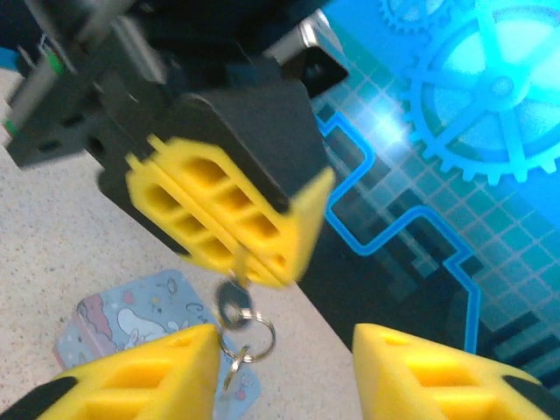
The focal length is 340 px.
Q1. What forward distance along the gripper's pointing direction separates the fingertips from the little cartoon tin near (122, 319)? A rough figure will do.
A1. 18 cm

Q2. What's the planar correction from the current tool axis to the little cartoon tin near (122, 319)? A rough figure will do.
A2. 15 cm left and 16 cm down

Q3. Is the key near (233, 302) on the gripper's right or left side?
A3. left

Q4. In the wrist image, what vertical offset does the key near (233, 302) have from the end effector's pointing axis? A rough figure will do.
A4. 1 cm up

